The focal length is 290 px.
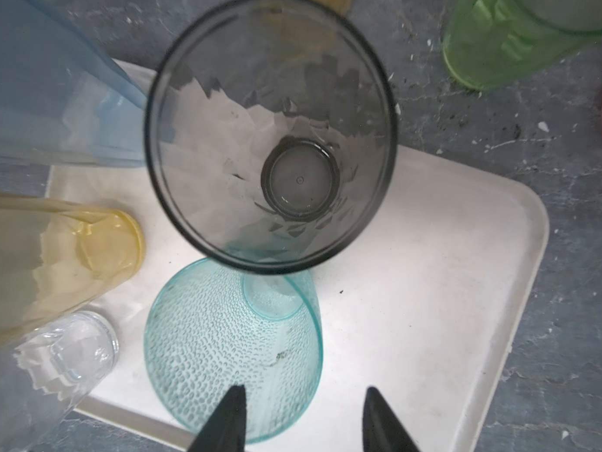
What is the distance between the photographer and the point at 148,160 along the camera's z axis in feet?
0.324

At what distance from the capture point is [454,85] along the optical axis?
0.737 ft

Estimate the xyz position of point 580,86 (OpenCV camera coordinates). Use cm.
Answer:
(20.7, -9.7, 21.6)

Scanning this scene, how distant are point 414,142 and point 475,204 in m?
0.064

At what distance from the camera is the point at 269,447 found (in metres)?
0.246

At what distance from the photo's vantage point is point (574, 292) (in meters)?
0.223

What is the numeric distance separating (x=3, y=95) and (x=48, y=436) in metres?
0.302

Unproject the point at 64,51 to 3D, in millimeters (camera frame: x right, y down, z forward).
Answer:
(-108, -75, 137)

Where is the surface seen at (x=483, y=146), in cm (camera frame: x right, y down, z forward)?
(14.0, -5.7, 22.4)

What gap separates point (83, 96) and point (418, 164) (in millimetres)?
207

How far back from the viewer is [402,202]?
22.8cm

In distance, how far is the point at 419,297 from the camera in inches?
9.06

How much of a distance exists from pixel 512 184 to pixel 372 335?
148mm

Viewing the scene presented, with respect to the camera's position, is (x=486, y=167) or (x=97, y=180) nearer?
(x=486, y=167)

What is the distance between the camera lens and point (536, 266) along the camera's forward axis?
210 millimetres

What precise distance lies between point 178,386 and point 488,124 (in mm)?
261

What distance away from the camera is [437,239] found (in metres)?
0.227

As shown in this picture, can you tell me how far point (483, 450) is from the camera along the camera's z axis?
23.5 centimetres

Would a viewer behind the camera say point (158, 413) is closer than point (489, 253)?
No

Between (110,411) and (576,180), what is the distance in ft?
1.371

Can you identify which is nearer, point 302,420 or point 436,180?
point 436,180
